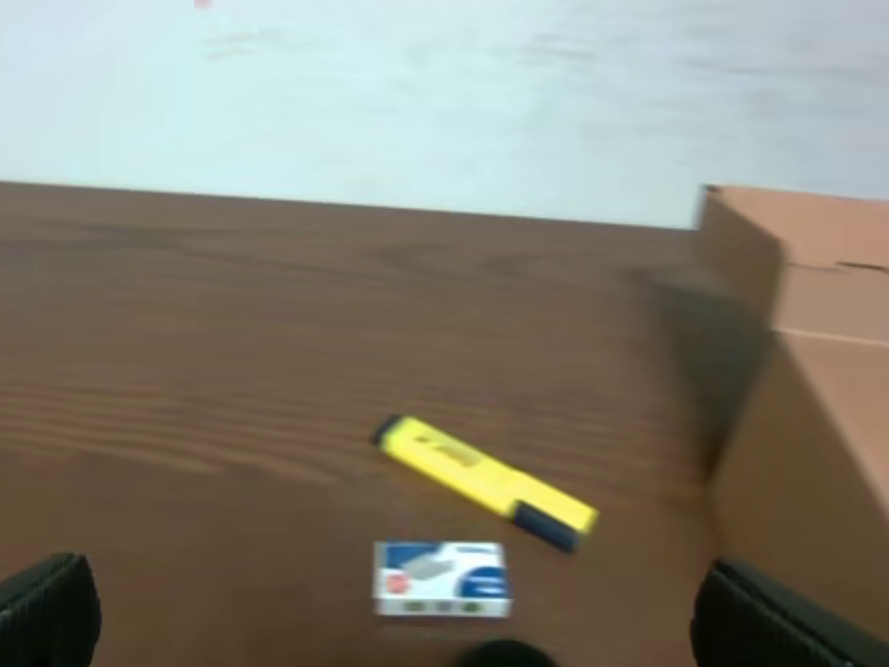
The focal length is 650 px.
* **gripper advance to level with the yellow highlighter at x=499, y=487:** 0.184 meters
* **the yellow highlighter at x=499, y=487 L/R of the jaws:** right
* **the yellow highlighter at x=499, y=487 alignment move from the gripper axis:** 0.052 meters right, 0.120 meters down
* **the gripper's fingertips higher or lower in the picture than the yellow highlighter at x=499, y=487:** lower
